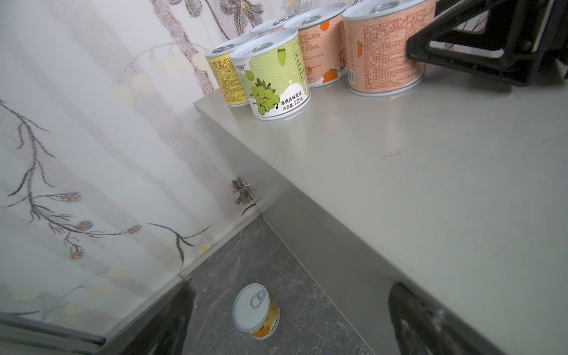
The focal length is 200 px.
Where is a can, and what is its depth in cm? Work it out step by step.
Location: (255, 307)
Edge pixels: (236, 298), (278, 323)
Size in the image = sqrt((278 - 236)^2 + (323 - 298)^2) = 49 px
Actual size: about 9.3 cm
Depth = focal length * actual size / size in the image = 200 * 9.3 / 49 = 38.0 cm
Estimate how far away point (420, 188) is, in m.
0.11
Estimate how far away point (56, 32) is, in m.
0.29
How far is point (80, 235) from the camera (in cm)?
40.2
